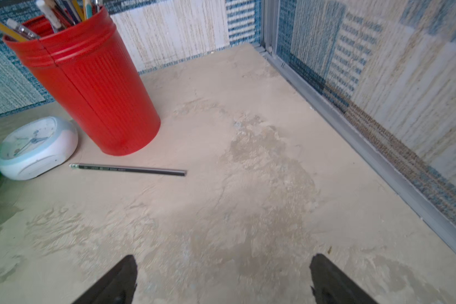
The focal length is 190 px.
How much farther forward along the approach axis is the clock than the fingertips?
7.6 inches.
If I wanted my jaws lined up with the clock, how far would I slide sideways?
Left: 10.8 inches.
